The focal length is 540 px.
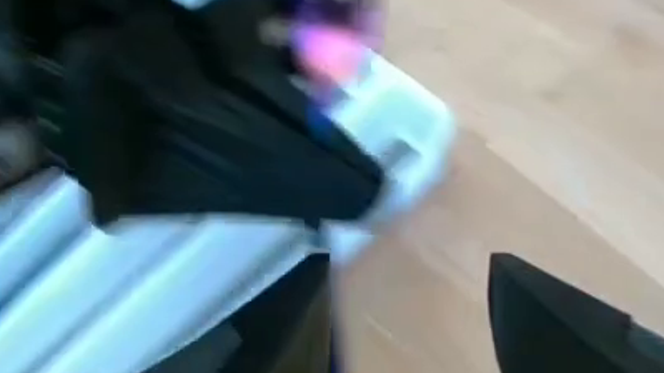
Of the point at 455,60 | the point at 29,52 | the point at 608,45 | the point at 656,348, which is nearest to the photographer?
the point at 656,348

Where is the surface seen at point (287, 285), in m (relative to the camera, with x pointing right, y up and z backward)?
(-0.007, -0.016, -0.087)

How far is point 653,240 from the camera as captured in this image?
0.846ft

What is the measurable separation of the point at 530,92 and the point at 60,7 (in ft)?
0.883

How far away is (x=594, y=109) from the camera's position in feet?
1.000

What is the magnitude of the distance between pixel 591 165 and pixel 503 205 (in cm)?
5.3

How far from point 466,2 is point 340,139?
28.9 cm

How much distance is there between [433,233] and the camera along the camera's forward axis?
0.303 m

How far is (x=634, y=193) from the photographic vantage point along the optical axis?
27.3 cm

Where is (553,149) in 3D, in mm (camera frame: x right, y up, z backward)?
(127, 22, -302)

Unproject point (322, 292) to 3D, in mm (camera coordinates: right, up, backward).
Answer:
(-1, -17, -87)

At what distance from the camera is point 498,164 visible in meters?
0.310

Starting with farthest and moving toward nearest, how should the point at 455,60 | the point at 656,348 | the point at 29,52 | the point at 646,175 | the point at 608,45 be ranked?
the point at 455,60, the point at 608,45, the point at 646,175, the point at 29,52, the point at 656,348

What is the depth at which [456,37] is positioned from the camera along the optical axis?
371 millimetres

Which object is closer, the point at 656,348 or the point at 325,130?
the point at 656,348

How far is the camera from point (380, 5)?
0.417 metres

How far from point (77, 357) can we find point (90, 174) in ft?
0.681

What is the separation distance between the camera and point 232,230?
31.1 cm

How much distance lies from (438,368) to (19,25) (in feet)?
0.740

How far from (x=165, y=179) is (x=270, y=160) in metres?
0.032

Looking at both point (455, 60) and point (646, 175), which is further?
point (455, 60)

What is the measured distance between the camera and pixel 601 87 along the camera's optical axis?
12.24 inches

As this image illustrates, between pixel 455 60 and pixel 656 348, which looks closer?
pixel 656 348
